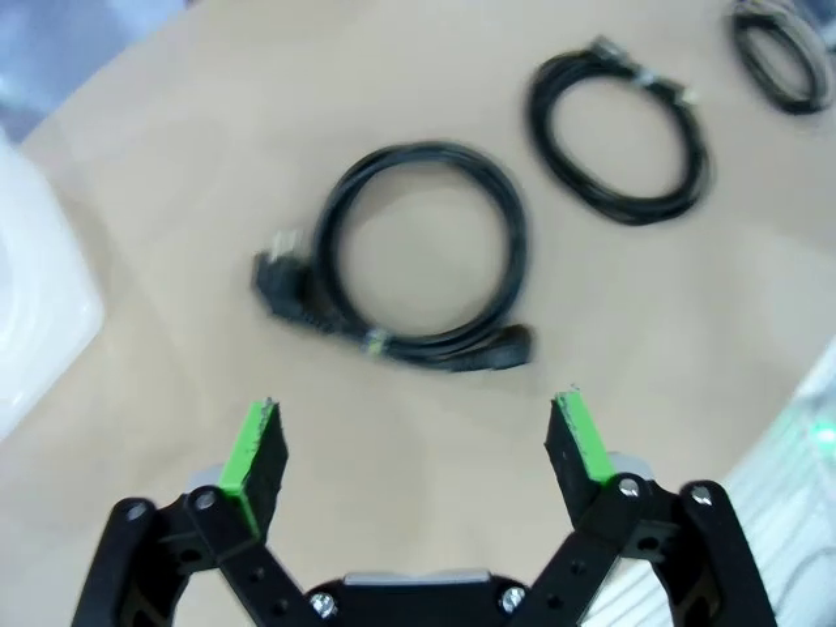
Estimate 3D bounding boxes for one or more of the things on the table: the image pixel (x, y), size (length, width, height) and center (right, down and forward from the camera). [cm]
coiled black power cable: [312, 294]; [17.2, 14.9, 2.7]; [-1.4, -4.2, 29.9] cm
coiled black power cable: [602, 58]; [15.7, 14.5, 2.2]; [15.9, -13.8, 31.9] cm

